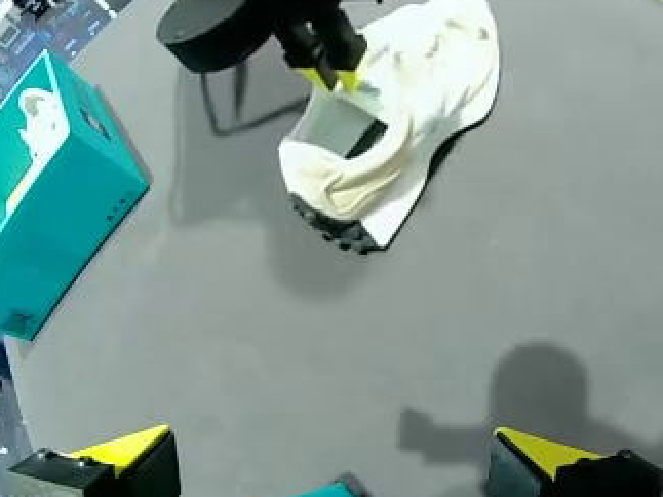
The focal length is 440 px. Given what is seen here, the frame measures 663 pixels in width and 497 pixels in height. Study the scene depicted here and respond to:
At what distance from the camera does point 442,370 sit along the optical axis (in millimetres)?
311

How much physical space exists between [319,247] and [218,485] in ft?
0.77

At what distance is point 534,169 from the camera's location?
34.2 centimetres

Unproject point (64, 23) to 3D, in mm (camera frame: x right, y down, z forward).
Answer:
(-2926, -2502, 3629)

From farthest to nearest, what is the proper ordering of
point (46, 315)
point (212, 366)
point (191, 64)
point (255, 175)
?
point (46, 315) → point (255, 175) → point (212, 366) → point (191, 64)

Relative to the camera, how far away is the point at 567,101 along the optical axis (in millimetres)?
352

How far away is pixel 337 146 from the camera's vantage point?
1.237 ft

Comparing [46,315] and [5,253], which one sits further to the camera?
[46,315]

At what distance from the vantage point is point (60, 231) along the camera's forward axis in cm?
45.4

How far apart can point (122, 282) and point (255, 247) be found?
0.19m

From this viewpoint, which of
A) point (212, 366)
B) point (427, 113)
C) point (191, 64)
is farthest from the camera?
point (212, 366)

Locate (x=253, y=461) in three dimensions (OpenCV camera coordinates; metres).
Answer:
(-0.069, 0.180, 0.337)

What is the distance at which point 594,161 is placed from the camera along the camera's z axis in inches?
12.74

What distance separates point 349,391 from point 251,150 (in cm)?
27.8

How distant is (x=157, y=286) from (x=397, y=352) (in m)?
0.27

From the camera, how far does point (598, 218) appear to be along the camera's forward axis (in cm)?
30.6

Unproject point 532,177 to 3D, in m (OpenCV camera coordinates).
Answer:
(0.170, -0.063, 0.340)

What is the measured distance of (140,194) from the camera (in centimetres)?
50.7

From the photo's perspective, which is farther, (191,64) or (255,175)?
(255,175)

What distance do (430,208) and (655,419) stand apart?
0.836ft

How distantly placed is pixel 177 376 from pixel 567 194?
1.296 ft

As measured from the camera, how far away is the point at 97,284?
19.26 inches

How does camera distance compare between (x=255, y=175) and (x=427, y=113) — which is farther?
(x=255, y=175)
